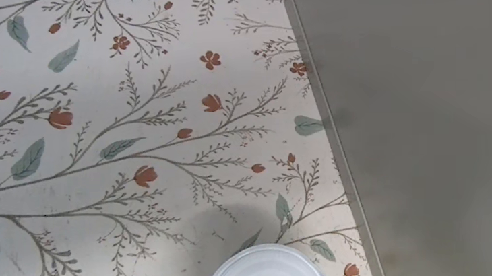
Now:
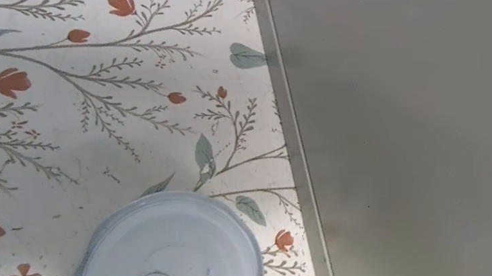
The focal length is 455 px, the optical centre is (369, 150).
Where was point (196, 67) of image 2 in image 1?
[270, 141]
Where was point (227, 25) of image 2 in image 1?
[290, 103]
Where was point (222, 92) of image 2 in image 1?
[291, 157]
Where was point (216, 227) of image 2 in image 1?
[292, 267]
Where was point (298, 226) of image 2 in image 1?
[362, 258]
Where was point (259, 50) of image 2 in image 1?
[316, 117]
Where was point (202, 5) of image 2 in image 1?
[270, 90]
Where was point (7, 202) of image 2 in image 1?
[151, 264]
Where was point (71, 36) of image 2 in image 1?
[179, 134]
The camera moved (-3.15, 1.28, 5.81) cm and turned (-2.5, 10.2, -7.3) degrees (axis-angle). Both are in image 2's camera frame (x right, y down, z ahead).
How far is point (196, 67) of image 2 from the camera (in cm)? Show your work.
Match in image 1: (270, 141)
Lens distortion: small, but non-square pixels can throw off triangulation
Estimated depth ≈ 29.1 cm
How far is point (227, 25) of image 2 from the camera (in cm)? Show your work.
Match in image 1: (290, 103)
Lens distortion: small, but non-square pixels can throw off triangulation
Estimated depth ≈ 31.2 cm
